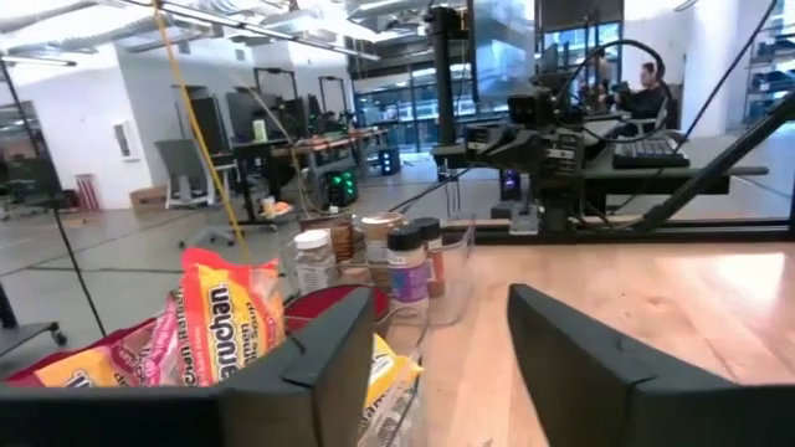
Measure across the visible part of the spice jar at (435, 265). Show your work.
Real span: about 10.4 cm
Edge pixels: (424, 218), (442, 294)
Span in pixels = sqrt((442 - 424)^2 + (294 - 218)^2) = 78 px
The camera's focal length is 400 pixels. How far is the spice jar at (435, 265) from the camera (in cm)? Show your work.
Depth = focal length * real span / span in pixels = 400 * 10.4 / 78 = 53.3 cm
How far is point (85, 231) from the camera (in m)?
5.020
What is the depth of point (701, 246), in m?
0.632
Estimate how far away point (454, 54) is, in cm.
117.8
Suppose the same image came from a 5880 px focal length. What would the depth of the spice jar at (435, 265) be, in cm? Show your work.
Depth = focal length * real span / span in pixels = 5880 * 10.4 / 78 = 784.0 cm
